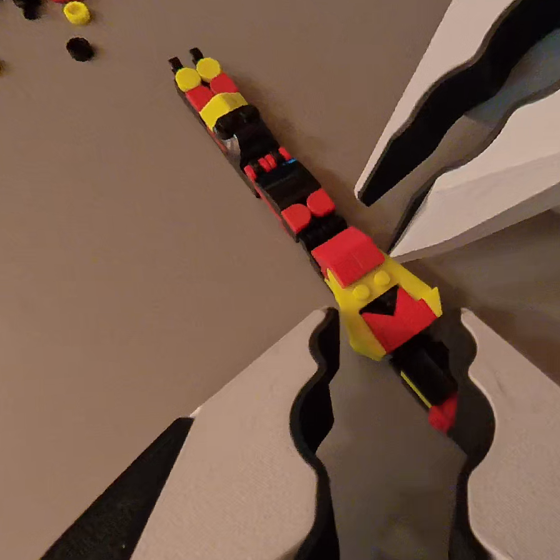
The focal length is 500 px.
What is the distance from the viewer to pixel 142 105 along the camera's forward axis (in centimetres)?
21.2

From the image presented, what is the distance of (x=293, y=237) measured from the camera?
0.176 m

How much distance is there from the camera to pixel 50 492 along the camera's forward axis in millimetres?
157

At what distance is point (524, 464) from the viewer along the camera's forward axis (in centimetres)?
7.3

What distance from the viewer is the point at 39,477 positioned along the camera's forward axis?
159 mm

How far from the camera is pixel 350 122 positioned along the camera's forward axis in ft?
0.661

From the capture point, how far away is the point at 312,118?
0.668 ft

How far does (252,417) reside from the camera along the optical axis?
0.096 meters
